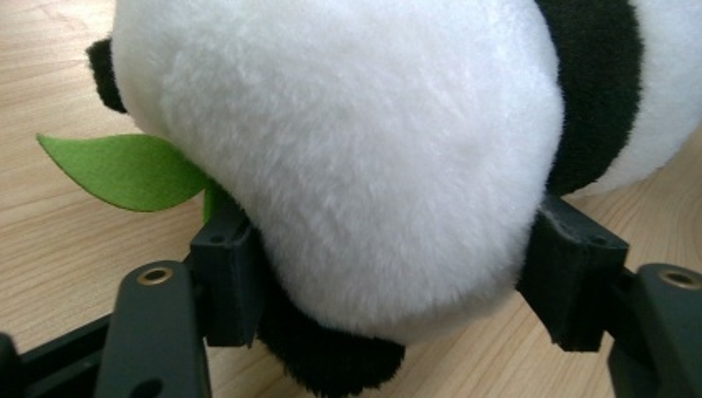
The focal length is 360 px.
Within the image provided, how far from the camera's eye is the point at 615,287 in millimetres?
64

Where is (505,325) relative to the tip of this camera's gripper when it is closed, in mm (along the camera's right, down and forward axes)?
(56, 52, 41)

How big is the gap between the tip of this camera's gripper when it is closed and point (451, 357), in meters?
0.071

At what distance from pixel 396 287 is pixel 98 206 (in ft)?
0.413

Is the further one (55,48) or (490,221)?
(55,48)

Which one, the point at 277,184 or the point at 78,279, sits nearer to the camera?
the point at 277,184

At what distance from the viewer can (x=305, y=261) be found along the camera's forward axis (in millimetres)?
76

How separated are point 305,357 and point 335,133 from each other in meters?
0.048

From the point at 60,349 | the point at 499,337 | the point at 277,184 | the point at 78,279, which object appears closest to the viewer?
the point at 60,349

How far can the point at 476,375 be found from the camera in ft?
0.450

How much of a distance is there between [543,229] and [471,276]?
0.018m

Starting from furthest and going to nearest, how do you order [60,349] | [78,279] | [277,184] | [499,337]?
1. [499,337]
2. [78,279]
3. [277,184]
4. [60,349]

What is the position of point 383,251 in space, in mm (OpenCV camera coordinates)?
(6, 10, 68)

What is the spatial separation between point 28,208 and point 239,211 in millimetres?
103

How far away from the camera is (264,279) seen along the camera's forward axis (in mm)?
79

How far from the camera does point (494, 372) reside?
0.458ft

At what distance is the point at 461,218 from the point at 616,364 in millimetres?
37

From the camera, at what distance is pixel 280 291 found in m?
0.081

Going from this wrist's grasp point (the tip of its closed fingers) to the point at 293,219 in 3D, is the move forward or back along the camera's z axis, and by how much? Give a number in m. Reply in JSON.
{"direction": "back", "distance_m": 0.031}

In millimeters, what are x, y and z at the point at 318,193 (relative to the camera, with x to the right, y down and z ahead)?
(-7, -1, 76)

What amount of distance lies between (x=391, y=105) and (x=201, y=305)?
5.2 cm

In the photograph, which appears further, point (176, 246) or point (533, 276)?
point (176, 246)

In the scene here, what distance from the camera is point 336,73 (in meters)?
0.071

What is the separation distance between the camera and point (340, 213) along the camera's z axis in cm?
7.6

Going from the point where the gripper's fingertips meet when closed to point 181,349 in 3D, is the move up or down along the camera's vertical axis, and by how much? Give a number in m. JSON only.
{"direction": "down", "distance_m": 0.020}

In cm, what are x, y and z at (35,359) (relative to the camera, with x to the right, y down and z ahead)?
(-4.9, 2.5, 5.6)

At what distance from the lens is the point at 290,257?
7.3cm
